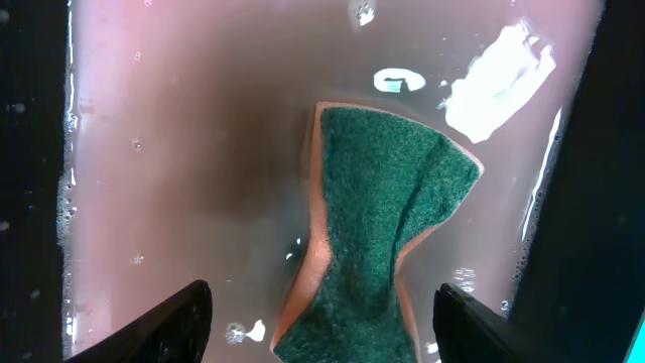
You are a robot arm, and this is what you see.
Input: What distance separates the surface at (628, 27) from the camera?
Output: The depth is 9.4 cm.
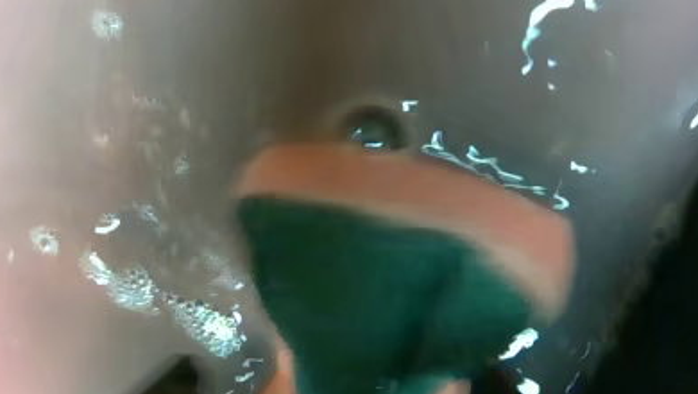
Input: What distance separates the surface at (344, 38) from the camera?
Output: The depth is 9.8 cm.
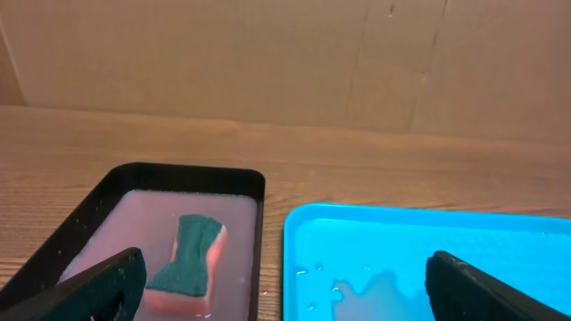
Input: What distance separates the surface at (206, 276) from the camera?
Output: The depth is 24.5 cm.
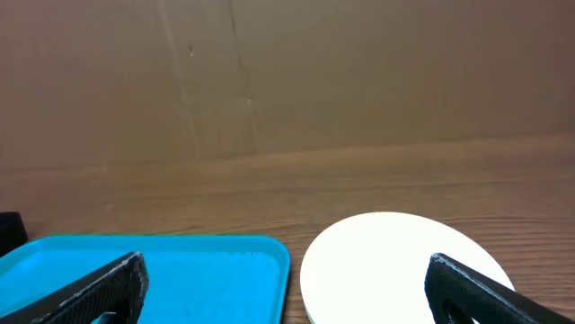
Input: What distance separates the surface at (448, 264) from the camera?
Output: The depth is 8.3 cm.
